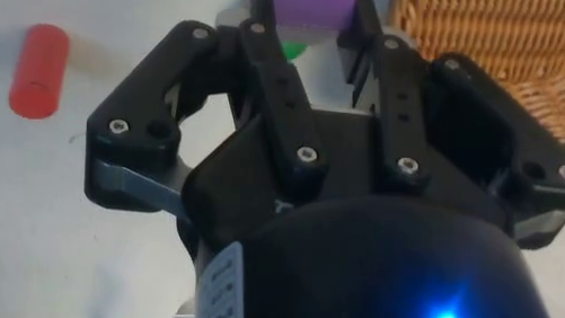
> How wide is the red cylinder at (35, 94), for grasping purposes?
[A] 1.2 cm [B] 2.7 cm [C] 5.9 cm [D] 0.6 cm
B
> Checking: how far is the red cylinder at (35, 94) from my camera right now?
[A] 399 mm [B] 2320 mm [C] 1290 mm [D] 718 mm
A
